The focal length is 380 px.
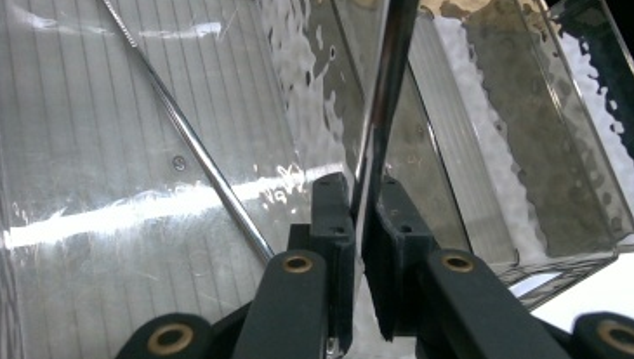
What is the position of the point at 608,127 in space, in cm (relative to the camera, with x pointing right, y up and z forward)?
(32.9, 5.9, 41.5)

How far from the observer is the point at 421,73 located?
0.330 m

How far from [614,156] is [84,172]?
50.3 centimetres

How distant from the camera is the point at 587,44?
0.422m

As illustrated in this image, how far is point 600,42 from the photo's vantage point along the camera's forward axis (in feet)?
1.349

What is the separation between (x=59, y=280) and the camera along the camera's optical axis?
0.537 feet

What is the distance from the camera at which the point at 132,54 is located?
0.685 ft

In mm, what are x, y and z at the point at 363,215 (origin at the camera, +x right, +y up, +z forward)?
(11, -9, 89)

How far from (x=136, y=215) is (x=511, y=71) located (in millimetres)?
299

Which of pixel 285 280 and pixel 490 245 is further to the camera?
pixel 490 245

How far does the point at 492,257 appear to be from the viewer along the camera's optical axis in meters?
0.305

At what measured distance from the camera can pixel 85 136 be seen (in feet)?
0.608

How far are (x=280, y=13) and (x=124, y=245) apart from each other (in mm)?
164

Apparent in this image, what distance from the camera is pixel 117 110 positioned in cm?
19.6

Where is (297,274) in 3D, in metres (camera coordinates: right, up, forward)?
(-0.003, -0.017, 0.068)

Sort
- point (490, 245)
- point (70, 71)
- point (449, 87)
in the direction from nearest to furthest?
point (70, 71) → point (490, 245) → point (449, 87)

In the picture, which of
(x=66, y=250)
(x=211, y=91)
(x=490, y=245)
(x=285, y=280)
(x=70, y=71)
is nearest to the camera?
(x=285, y=280)

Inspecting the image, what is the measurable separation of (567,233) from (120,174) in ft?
1.013

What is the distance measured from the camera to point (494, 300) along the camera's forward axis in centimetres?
6.0

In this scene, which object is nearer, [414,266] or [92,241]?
[414,266]

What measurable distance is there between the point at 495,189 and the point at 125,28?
0.307 metres

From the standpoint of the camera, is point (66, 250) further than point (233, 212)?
No

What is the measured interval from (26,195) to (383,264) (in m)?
0.166
